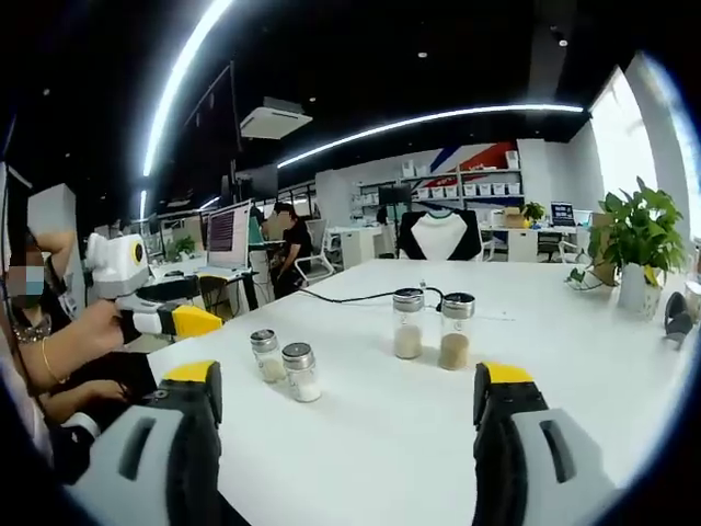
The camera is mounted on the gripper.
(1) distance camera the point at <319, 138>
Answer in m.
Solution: 4.278 meters
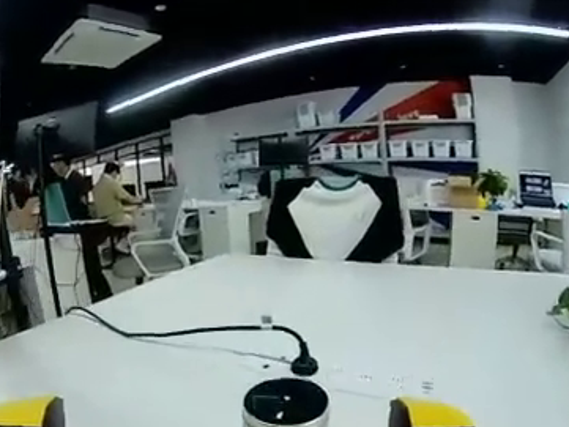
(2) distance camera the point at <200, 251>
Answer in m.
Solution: 3.828 meters
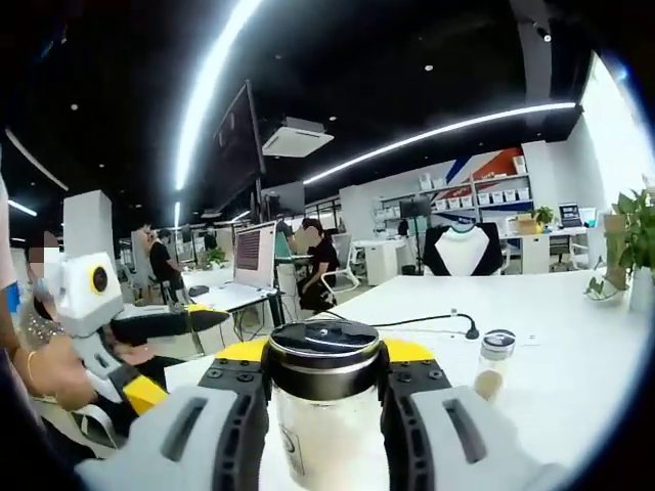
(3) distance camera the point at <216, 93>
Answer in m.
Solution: 1.823 meters
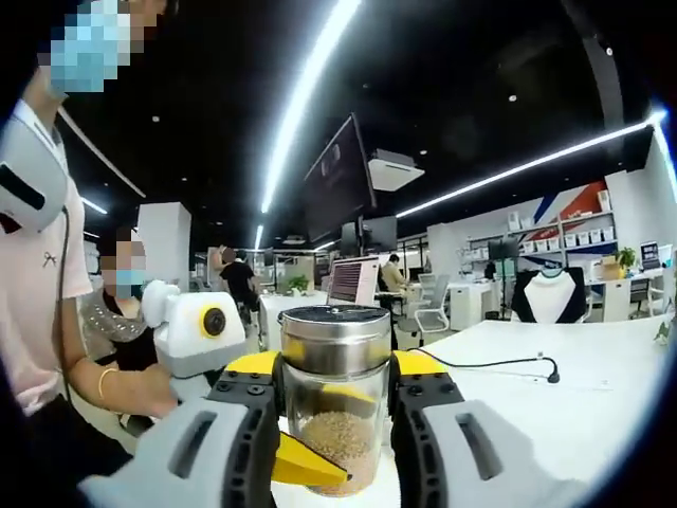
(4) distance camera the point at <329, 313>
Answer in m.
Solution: 0.104 meters
